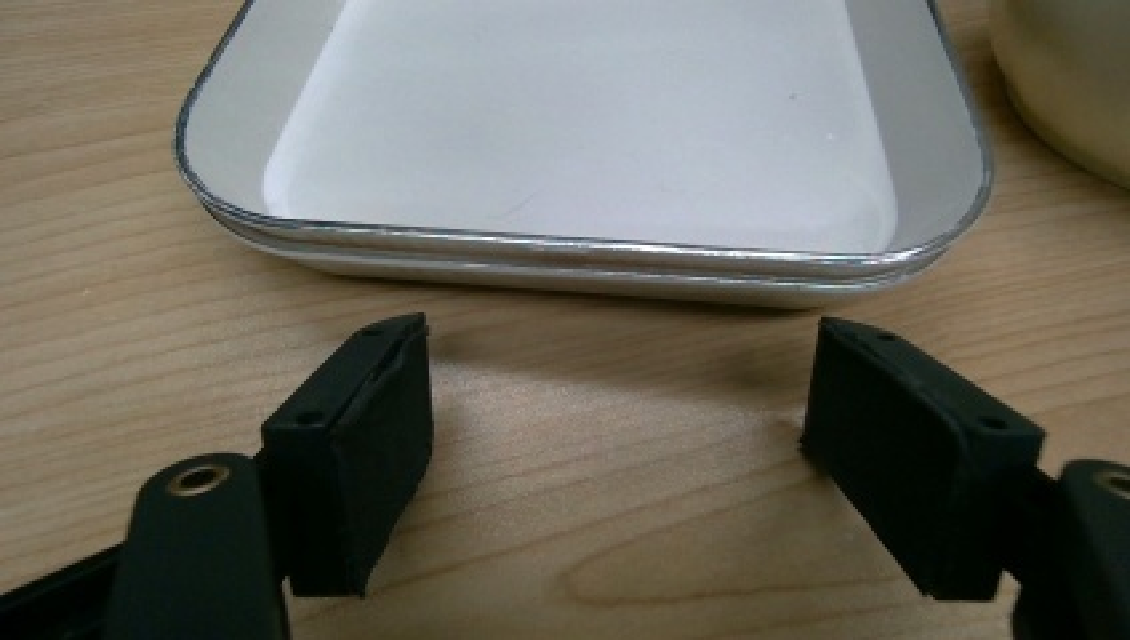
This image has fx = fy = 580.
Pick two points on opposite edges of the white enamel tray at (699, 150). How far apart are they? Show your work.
Physical size: about 14.8 cm
Edge pixels: (177, 153), (987, 153)
Apparent size = 987 - 177 = 810 px
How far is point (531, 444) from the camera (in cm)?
10.5
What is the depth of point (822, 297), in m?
0.101
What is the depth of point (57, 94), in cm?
15.0
